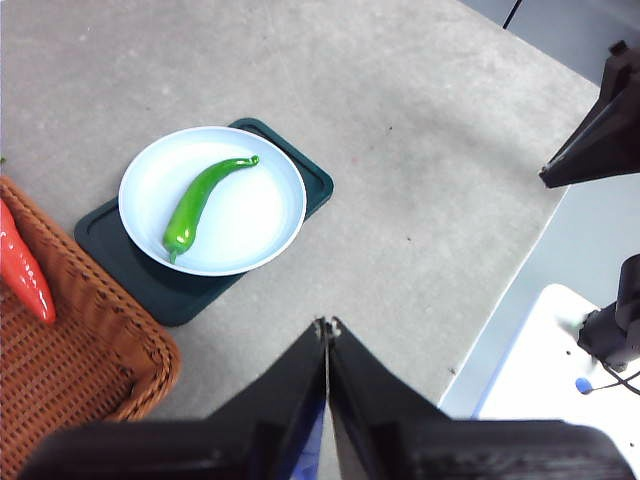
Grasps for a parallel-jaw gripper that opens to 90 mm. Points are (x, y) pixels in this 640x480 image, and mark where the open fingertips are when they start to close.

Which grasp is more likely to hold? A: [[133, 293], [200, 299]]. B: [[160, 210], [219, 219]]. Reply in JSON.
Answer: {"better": "B", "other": "misses"}

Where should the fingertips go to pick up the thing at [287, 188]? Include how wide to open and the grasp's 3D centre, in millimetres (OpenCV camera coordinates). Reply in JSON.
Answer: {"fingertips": [[170, 202], [221, 201]], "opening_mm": 56, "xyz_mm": [-151, -45, 524]}

